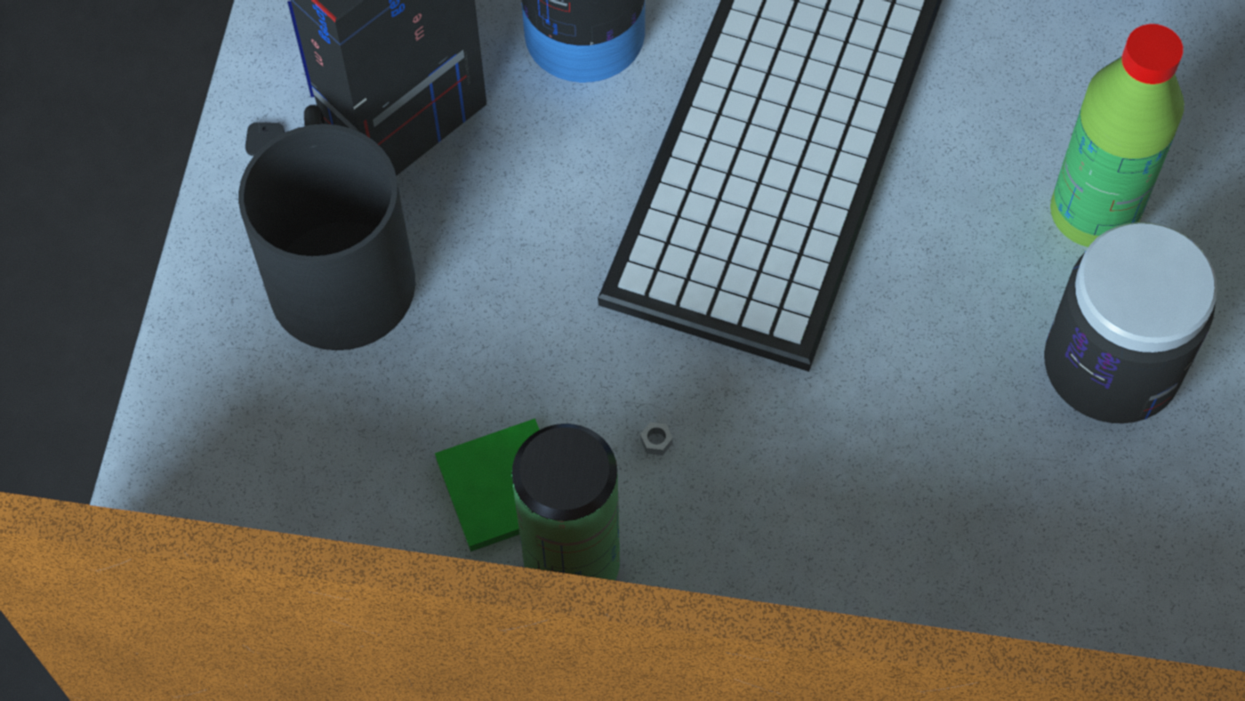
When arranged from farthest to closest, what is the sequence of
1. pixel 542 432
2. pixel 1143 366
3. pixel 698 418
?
pixel 698 418
pixel 1143 366
pixel 542 432

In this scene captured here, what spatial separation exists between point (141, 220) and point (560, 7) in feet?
3.859

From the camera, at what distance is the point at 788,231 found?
1283 mm

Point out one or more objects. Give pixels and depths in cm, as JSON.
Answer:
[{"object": "bottle", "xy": [1120, 137], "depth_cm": 119.0}, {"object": "tile", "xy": [485, 484], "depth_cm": 122.1}]

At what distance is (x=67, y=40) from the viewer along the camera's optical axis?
8.071ft

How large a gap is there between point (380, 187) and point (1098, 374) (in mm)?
417

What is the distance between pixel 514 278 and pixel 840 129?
0.713 feet

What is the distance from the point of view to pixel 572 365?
1.264 meters

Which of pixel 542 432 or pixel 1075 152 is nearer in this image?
pixel 542 432

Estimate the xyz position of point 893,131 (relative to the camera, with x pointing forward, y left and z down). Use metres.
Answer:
(1.319, -0.164, -0.133)

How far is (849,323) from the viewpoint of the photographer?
1.275 m

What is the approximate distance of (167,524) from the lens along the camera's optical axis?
1.027 metres

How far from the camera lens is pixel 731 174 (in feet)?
4.279

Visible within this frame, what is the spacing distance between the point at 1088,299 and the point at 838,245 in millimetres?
173

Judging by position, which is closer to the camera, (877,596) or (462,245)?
(877,596)

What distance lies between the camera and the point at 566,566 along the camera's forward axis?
3.731 ft

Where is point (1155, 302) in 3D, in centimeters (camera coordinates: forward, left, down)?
(116.2, -28.4, -2.6)

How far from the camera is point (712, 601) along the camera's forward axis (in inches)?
39.68
